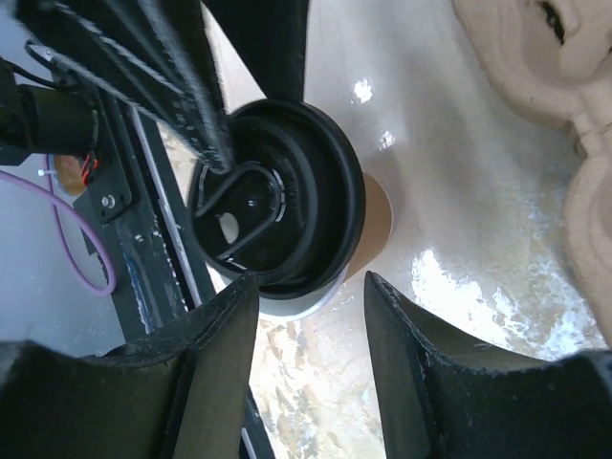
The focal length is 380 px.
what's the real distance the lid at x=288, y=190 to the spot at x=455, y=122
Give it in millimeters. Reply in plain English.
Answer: distance from the lid at x=288, y=190 to the spot at x=455, y=122 is roughly 126mm
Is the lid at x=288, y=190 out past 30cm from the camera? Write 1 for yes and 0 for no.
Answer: 0
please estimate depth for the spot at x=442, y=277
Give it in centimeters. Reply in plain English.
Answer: Along the camera's viewing axis, the spot at x=442, y=277 is 22.9cm out.
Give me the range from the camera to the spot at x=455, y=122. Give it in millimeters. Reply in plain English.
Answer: The z-distance from the camera to the spot at x=455, y=122 is 215mm.
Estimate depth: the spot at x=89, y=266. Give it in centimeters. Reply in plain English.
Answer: Relative to the camera, the spot at x=89, y=266 sits at a depth of 43.0cm.
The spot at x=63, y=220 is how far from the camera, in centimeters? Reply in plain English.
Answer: Looking through the camera, the spot at x=63, y=220 is about 45.1cm away.
